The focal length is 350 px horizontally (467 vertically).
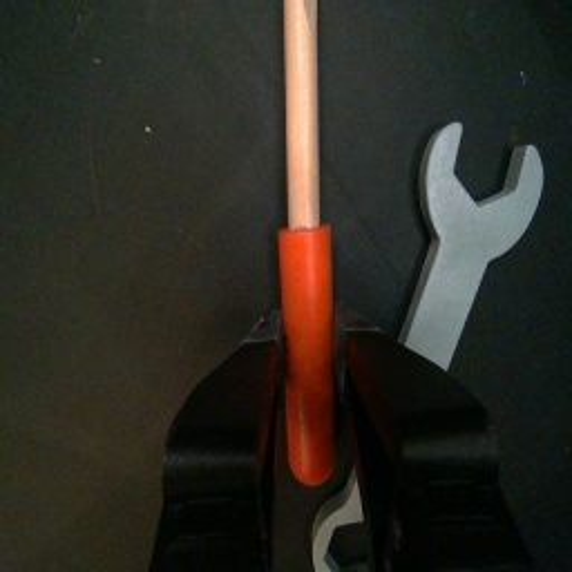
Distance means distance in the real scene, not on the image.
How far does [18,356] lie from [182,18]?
0.331ft

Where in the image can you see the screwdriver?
(304, 287)

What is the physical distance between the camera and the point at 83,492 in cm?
12.8

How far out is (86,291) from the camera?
0.384 ft

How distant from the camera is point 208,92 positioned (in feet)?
0.36

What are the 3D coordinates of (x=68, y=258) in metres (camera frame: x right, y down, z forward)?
(-0.073, -0.007, 0.115)

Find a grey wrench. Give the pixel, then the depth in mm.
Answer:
(463, 242), 118 mm

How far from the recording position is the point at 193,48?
0.11 m

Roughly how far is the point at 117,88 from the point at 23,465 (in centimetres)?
10.5

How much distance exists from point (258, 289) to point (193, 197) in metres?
0.03

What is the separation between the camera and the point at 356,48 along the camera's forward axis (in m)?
0.11

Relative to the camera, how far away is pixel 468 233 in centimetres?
11.7

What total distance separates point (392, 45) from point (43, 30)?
10.9 cm

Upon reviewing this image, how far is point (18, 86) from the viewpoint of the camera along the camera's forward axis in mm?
108

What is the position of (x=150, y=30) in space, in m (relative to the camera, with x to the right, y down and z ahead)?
(-0.042, -0.058, 0.106)

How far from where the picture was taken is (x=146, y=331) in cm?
12.0
